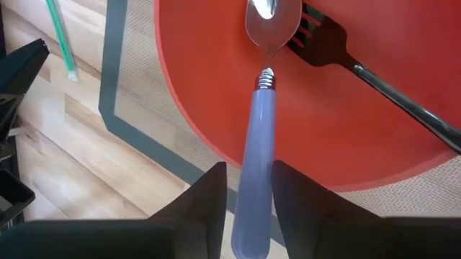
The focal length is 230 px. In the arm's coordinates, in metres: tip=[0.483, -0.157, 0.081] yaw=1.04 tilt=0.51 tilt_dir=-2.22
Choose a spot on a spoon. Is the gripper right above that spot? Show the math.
Spoon: at (257, 144)
Spot straight below the gripper: (250, 170)
Error right in the picture ≈ 0.003 m
Error up in the picture ≈ 0.013 m
Picture right, in the arm's axes = (cos(yaw), sin(yaw)) = (cos(1.04), sin(1.04)) = (0.506, 0.862)
Picture up, in the arm's axes = (-sin(yaw), cos(yaw)) = (-0.862, 0.506)
Move = error right × picture right + error up × picture up = 0.003 × (0.506, 0.862) + 0.013 × (-0.862, 0.506) = (-0.010, 0.009) m
Goal = tip + move = (0.483, -0.157) + (-0.010, 0.009) = (0.473, -0.148) m
Length of the move = √((-0.010)² + 0.009²) = 0.013 m
Lined up (within 0.02 m)? 0.013 < 0.02, so yes
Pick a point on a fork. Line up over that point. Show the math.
Fork: at (374, 75)
Spot straight below the gripper: (250, 170)
Error right in the picture ≈ 0.044 m
Error up in the picture ≈ 0.043 m
Picture right, in the arm's axes = (cos(yaw), sin(yaw)) = (cos(1.04), sin(1.04)) = (0.506, 0.862)
Picture up, in the arm's axes = (-sin(yaw), cos(yaw)) = (-0.862, 0.506)
Move = error right × picture right + error up × picture up = 0.044 × (0.506, 0.862) + 0.043 × (-0.862, 0.506) = (-0.015, 0.060) m
Goal = tip + move = (0.483, -0.157) + (-0.015, 0.060) = (0.468, -0.097) m
Length of the move = √((-0.015)² + 0.060²) = 0.062 m
Already lined up (within 0.02 m)? 0.062 ≥ 0.02, so no
